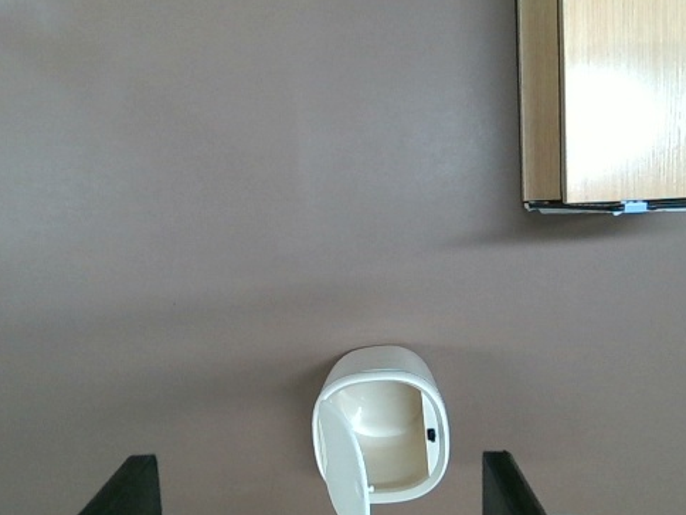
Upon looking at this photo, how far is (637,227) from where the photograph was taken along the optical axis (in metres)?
0.622

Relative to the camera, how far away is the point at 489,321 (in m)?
0.646

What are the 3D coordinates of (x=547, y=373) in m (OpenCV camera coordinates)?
(0.246, 0.140, 0.647)

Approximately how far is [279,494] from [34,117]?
551 millimetres

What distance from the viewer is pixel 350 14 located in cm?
62.4

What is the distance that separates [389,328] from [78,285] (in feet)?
1.264

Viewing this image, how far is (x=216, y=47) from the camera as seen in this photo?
639mm

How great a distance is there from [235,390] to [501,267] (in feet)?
1.167

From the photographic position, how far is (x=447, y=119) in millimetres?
627

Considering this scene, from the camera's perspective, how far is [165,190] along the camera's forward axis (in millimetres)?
660

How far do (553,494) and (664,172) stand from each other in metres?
0.415

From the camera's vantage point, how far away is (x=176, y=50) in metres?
0.643

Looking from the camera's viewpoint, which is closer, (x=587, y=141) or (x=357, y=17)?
(x=587, y=141)

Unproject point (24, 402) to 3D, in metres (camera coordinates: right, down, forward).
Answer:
(-0.404, 0.184, 0.701)

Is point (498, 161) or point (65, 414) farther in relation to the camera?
point (65, 414)

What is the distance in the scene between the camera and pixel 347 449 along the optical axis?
49.0cm

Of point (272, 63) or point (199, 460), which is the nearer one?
point (272, 63)

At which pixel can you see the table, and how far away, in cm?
(184, 175), 65.7 cm
